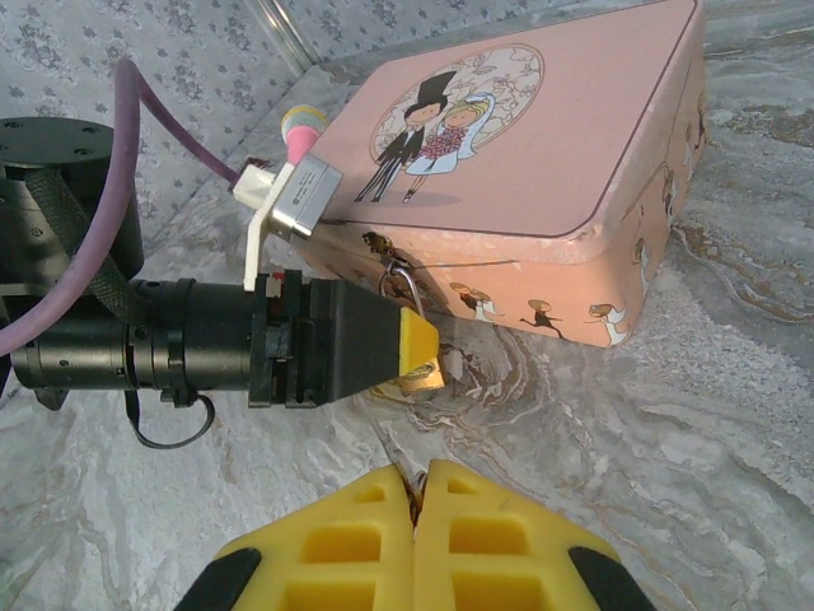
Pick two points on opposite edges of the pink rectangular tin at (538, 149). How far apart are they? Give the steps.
Real size ≈ 24.6 cm
Endpoints: (345, 109), (690, 182)
Size in the image = √((690 - 345)² + (182 - 109)²) = 353 px
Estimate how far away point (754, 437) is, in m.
0.20
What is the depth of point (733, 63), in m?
0.34
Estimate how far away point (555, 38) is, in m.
0.30
